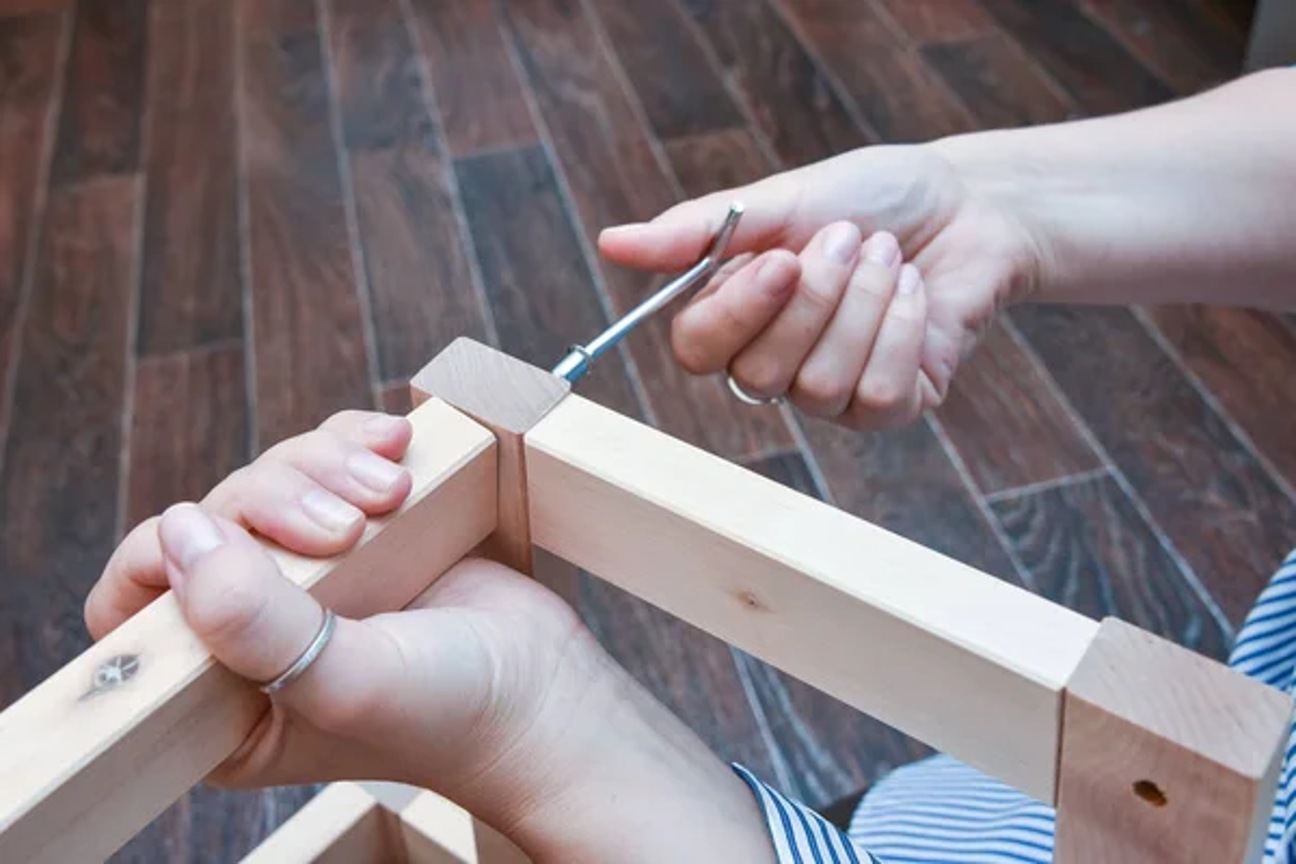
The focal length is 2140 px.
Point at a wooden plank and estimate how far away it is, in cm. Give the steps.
Position in the image: (808, 590)
Edge pixels: (528, 448), (1059, 711)
Size in the image = √((1059 - 528)² + (711 - 448)²) = 593 px
True size ≈ 13.0 cm
Distance = focal length × true size / size in the image = 2140 × 13.0 / 593 = 46.9 cm
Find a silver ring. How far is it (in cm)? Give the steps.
Position in the image: (305, 657)
Edge pixels: (268, 694), (335, 616)
Size in the image = √((335 - 268)² + (694 - 616)²) = 103 px
True size ≈ 2.2 cm
Distance = focal length × true size / size in the image = 2140 × 2.2 / 103 = 45.7 cm
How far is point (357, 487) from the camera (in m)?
0.488
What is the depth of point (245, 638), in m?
0.444
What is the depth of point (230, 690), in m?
0.462
